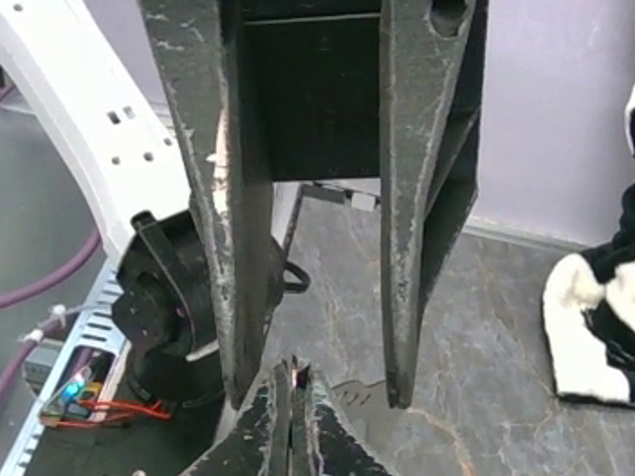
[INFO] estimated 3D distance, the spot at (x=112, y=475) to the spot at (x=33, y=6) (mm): 275
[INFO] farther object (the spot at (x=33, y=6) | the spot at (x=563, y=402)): spot at (x=563, y=402)
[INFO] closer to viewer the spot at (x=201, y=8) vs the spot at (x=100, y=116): spot at (x=201, y=8)
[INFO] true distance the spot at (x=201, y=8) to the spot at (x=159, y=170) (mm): 281
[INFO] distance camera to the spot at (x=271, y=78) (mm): 199
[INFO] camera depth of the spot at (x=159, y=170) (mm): 437
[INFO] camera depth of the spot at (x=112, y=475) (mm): 453
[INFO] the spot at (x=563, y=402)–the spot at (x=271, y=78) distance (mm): 445
